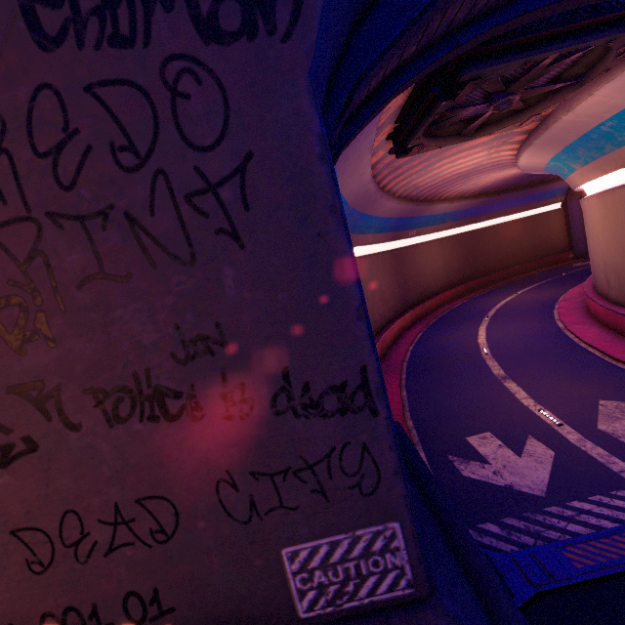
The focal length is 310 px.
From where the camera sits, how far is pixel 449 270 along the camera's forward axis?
3891 centimetres

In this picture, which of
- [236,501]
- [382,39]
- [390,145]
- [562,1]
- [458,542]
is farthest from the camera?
[390,145]

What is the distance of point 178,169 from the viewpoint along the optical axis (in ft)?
6.52

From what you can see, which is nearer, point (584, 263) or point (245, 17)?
point (245, 17)

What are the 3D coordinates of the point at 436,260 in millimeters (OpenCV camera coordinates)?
(14750, -6238, 37312)

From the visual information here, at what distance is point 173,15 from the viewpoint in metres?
1.88

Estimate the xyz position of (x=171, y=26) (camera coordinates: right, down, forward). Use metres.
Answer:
(-0.85, -1.73, 1.89)

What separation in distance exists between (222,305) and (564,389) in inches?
638

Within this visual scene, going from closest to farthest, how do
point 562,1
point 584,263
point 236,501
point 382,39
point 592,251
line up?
point 236,501 < point 382,39 < point 562,1 < point 592,251 < point 584,263

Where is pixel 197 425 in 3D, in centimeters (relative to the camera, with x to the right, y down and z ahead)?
(-80, 79, 218)

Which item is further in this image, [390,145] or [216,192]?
[390,145]

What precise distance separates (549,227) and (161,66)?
56165mm

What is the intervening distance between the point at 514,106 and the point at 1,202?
48.1ft

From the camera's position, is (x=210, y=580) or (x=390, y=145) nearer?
(x=210, y=580)

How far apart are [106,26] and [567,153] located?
22.1m

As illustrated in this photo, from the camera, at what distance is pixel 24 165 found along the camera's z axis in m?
1.96

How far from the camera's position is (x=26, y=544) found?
2258mm

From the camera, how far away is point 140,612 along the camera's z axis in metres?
2.34

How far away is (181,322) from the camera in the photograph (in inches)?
82.6

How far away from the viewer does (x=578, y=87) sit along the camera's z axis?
394 inches

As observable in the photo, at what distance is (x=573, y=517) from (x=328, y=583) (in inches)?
345

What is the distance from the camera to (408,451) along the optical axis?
5035mm

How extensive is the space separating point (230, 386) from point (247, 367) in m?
0.18
